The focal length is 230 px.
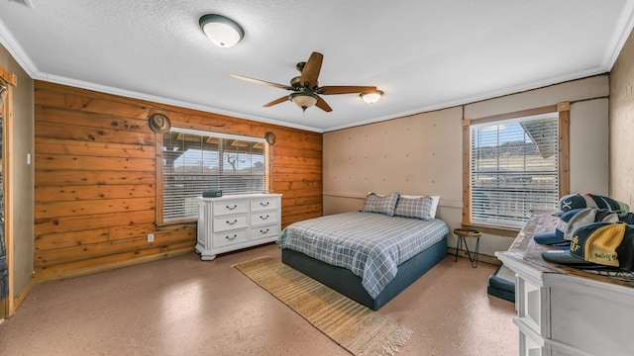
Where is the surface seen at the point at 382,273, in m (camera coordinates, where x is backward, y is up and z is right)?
(-2.23, -0.91, 0.63)

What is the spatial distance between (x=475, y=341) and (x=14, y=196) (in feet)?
14.1

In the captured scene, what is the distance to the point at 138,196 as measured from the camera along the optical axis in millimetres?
3357

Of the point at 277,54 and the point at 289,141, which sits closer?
the point at 277,54

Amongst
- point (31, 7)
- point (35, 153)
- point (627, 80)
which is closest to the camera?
point (31, 7)

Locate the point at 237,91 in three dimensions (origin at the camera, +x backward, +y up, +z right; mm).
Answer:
(-3223, 1194, -1098)

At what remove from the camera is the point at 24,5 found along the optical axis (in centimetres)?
161

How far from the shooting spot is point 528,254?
1014mm

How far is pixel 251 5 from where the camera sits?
5.26 ft

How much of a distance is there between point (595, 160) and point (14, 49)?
6.03 meters

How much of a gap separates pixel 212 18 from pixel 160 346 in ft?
8.09

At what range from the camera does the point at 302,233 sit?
2949 mm

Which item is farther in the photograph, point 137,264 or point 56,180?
point 137,264

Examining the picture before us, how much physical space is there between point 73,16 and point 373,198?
13.7 feet

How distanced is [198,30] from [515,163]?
407 cm

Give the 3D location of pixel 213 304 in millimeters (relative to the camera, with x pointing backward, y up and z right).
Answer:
(-2334, -1260, -1032)

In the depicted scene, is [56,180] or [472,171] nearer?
[56,180]

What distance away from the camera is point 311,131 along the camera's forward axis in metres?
5.59

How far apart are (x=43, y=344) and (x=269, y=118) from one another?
12.9 feet

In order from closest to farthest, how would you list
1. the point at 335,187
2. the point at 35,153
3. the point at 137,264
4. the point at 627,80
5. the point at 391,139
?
the point at 627,80 → the point at 35,153 → the point at 137,264 → the point at 391,139 → the point at 335,187

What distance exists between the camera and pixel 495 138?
11.2 feet

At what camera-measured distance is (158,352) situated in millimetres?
1703

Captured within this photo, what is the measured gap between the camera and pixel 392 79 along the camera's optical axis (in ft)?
9.23
